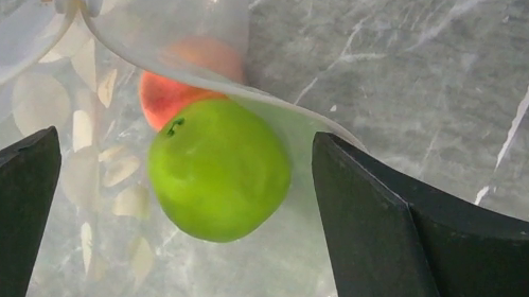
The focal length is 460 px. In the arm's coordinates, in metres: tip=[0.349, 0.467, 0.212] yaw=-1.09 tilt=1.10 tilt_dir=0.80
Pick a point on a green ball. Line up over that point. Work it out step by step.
Green ball: pixel (218, 169)
Spot straight below the gripper: (347, 146)
Error right in the picture: about -0.036 m
Error up in the picture: about -0.012 m
Picture right, in the arm's axes = (cos(yaw), sin(yaw)) = (cos(-1.09), sin(-1.09)) = (0.462, -0.887)
Picture up, in the arm's axes = (-sin(yaw), cos(yaw)) = (0.887, 0.462)
Move = error right * picture right + error up * picture up = -0.036 * (0.462, -0.887) + (-0.012) * (0.887, 0.462) = (-0.027, 0.026) m
Target = tip + move = (0.349, 0.467) + (-0.027, 0.026) = (0.322, 0.493) m
Distance to move = sqrt((-0.027)^2 + 0.026^2) = 0.037 m
Already lined up (within 0.02 m)? 0.037 >= 0.02, so no
